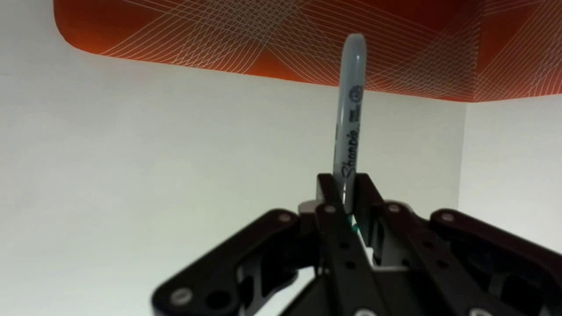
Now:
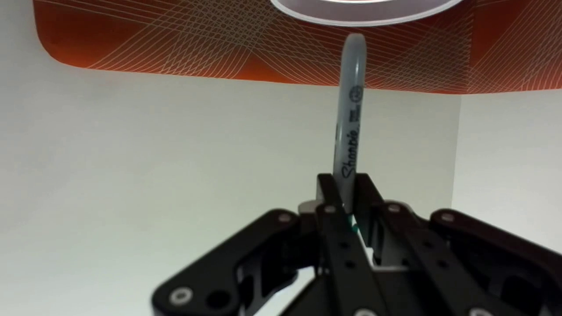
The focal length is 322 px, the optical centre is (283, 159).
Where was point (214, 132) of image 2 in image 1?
[222, 128]
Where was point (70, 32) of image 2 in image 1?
[88, 16]
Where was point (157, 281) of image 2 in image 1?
[157, 281]
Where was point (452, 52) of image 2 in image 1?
[459, 58]
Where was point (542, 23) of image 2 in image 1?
[549, 28]
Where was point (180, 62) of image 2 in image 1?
[193, 53]
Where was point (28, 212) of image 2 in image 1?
[27, 200]
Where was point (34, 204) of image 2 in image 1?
[34, 192]
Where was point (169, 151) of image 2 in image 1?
[176, 144]
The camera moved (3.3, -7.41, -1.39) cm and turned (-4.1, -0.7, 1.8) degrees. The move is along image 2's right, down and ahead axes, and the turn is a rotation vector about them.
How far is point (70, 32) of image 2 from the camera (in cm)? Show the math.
Match in image 1: (88, 16)
Lens distortion: small
Corrected for the turn = (88, 16) rotated by (4.1, 0.7, -1.8) degrees = (82, -5)
Disparity in y = -5 - 32 = -37 px
Pixels from centre = -5 - 159 = -164 px
Depth = (focal length × move down - pixels from centre × move ahead) / disparity = (322 × (-7.41) - (-164) × (-1.39)) / (-37) = (-2386.02 - 227.96) / (-37) = -2613.98 / (-37) = 70.6 cm
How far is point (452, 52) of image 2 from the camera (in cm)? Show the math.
Match in image 1: (459, 58)
Lens distortion: small
Corrected for the turn = (459, 58) rotated by (4.1, 0.7, -1.8) degrees = (465, 25)
Disparity in y = 25 - 52 = -27 px
Pixels from centre = 25 - 159 = -134 px
Depth = (focal length × move down - pixels from centre × move ahead) / disparity = (322 × (-7.41) - (-134) × (-1.39)) / (-27) = (-2386.02 - 186.26) / (-27) = -2572.28 / (-27) = 95.3 cm
